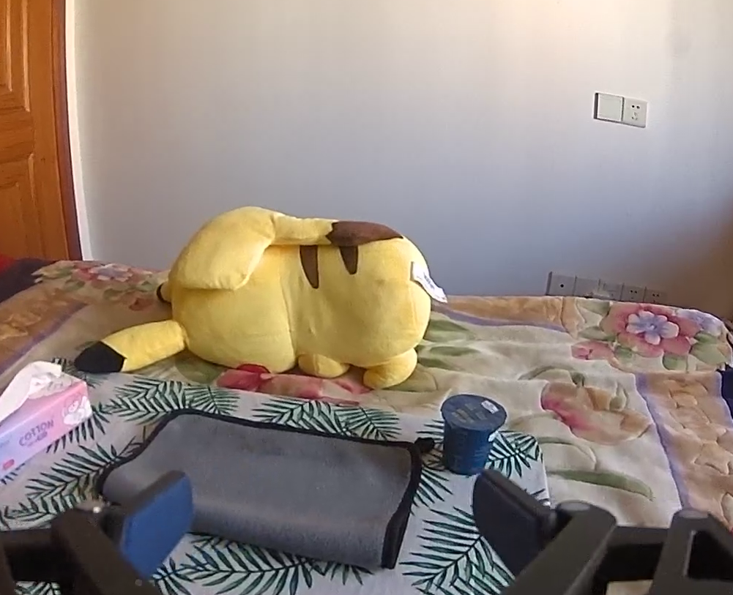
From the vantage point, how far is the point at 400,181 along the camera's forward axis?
1.621 meters

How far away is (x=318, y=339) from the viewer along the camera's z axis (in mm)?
720

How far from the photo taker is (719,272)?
4.864 feet

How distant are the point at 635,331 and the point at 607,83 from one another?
0.901m

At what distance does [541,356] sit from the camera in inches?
31.73

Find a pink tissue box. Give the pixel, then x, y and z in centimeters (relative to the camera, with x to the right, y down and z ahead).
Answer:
[29,425], at (-35.2, 12.7, 47.8)

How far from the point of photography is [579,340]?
0.849 metres

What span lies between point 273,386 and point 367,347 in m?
0.132

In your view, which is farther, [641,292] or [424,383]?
[641,292]

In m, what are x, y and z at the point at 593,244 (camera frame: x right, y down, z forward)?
(0.693, -0.174, 1.556)

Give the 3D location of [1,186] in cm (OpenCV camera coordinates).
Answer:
(-114.3, -38.4, 141.2)

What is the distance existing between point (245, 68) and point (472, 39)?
0.695 meters

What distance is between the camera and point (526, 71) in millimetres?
1430

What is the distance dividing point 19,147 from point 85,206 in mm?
413

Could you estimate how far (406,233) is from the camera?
65.77 inches

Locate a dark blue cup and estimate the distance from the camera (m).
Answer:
(472, 432), 0.497 m

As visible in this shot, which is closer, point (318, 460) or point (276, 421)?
point (318, 460)

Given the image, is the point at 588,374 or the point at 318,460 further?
the point at 588,374

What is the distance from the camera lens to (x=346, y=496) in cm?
46.2
